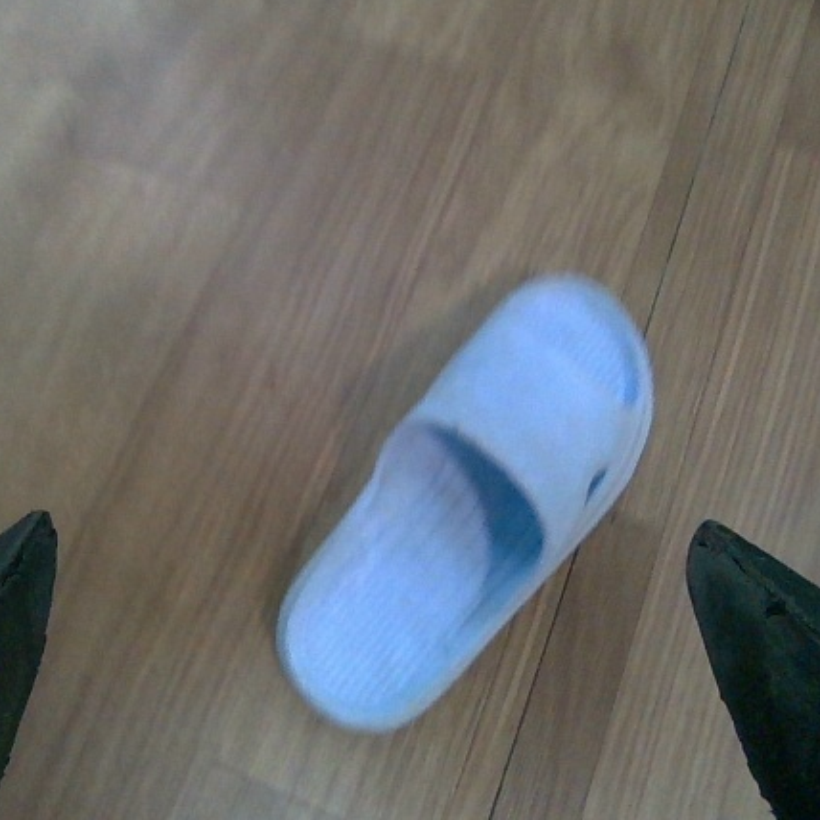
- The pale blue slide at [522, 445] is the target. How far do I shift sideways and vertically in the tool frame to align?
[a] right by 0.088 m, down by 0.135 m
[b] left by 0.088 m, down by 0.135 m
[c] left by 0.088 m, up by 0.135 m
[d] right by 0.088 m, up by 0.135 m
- a
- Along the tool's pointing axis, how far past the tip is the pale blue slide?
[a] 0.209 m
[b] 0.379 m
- a
